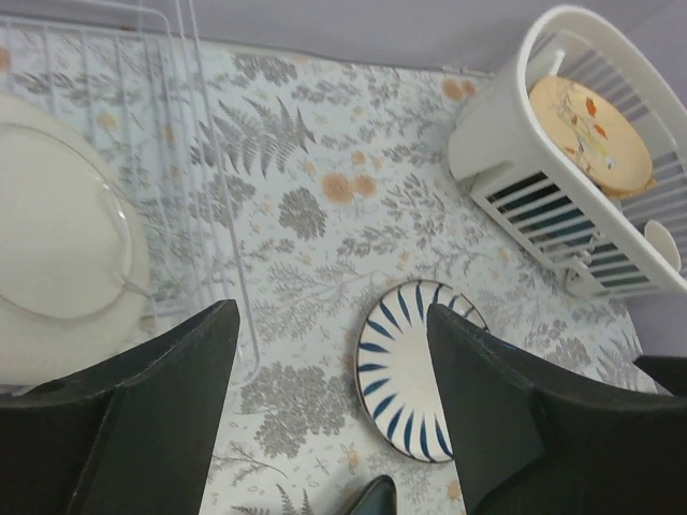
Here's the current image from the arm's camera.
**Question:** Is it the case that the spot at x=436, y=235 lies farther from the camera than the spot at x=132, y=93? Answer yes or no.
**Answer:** yes

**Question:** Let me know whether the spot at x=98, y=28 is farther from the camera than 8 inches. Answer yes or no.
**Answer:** yes

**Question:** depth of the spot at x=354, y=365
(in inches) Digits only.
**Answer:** 17.2

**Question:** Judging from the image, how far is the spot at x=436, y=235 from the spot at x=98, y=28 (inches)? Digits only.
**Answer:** 17.6

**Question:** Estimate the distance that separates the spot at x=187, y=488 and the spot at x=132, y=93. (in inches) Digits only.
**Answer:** 16.9

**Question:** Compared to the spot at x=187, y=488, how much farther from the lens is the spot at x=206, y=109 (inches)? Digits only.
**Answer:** 14.0

